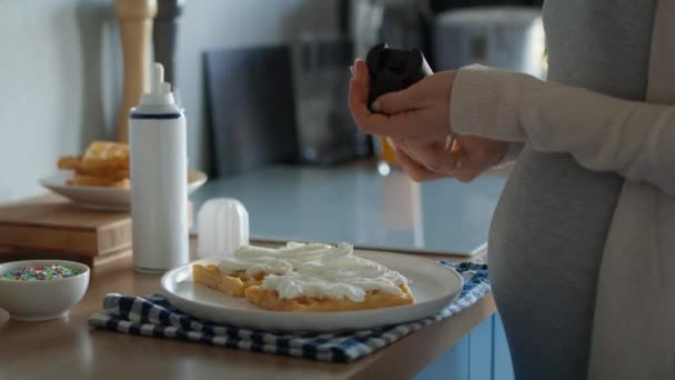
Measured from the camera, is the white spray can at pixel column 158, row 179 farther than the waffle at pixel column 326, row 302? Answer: Yes.
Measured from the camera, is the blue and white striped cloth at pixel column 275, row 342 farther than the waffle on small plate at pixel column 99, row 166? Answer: No.
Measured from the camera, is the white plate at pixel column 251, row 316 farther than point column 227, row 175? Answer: No.
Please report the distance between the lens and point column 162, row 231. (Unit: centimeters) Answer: Roughly 177.7 cm.
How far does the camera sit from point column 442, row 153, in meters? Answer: Roughly 1.691 m.
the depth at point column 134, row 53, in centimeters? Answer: Roughly 228.9 cm.
